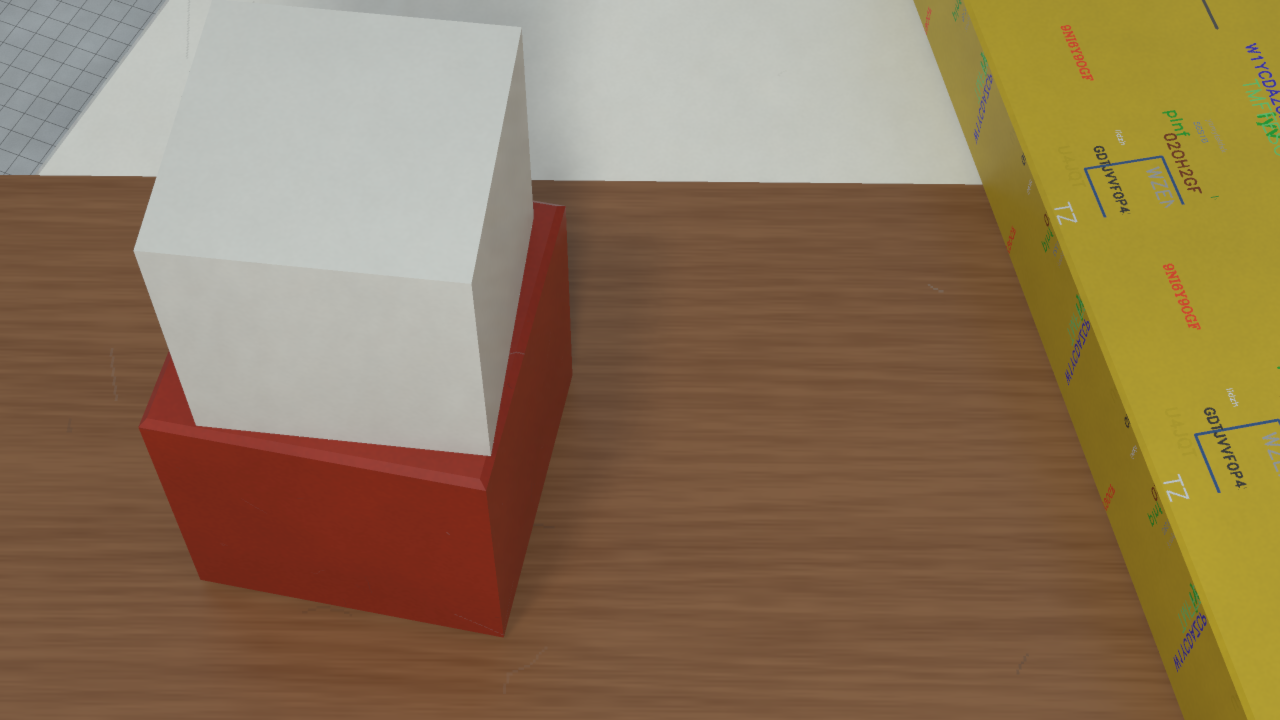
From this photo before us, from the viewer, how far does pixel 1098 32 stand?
362mm

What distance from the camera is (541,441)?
326mm

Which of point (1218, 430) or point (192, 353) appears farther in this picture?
point (1218, 430)

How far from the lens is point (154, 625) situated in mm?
324

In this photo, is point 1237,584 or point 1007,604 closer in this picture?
point 1237,584

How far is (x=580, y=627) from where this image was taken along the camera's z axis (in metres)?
0.325

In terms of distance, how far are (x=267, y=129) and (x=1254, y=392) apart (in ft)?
0.544

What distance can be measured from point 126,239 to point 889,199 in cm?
14.4

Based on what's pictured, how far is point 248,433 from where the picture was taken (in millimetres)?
284

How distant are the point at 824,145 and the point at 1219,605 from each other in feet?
0.411

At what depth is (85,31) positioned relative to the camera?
1517mm

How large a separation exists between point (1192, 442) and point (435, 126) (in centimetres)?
13.6

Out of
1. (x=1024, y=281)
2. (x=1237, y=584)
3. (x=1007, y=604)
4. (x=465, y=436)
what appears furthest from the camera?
(x=1024, y=281)

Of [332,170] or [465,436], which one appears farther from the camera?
[465,436]

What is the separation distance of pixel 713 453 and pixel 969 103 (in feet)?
0.290

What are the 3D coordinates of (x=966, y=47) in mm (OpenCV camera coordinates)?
(62, -59, 370)

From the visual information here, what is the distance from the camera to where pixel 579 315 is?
0.358 m

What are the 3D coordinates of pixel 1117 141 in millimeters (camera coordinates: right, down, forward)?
(85, -39, 348)

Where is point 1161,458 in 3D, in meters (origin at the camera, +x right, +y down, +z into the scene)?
(0.084, 0.016, 0.313)

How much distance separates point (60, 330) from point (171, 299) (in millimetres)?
109

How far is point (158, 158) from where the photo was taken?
1.239 feet

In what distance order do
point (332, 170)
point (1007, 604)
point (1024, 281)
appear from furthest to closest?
1. point (1024, 281)
2. point (1007, 604)
3. point (332, 170)

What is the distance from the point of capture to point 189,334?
0.263 metres
